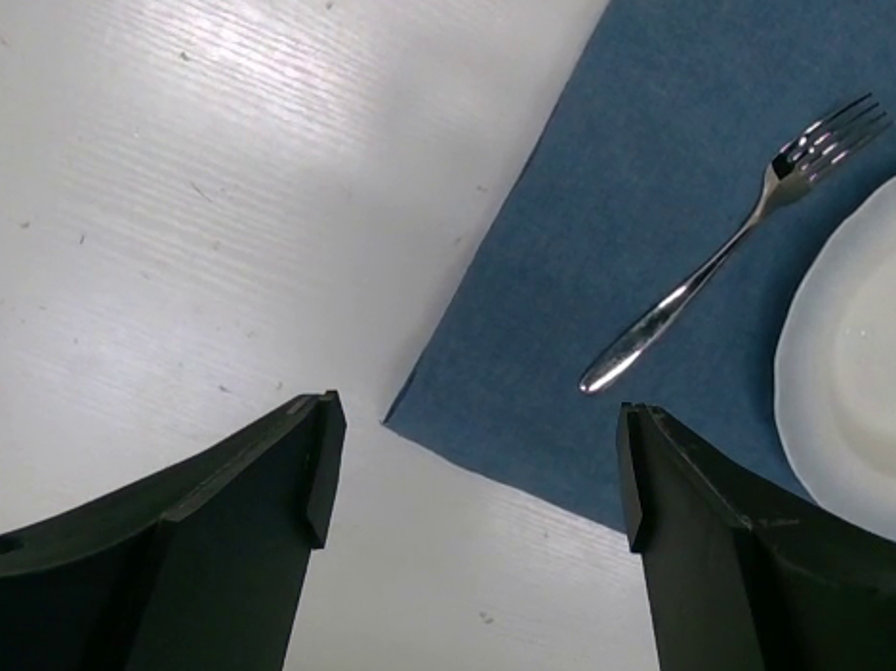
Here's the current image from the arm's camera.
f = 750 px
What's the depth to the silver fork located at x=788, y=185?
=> 35.9 centimetres.
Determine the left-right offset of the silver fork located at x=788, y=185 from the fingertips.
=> 14.1 centimetres to the right.
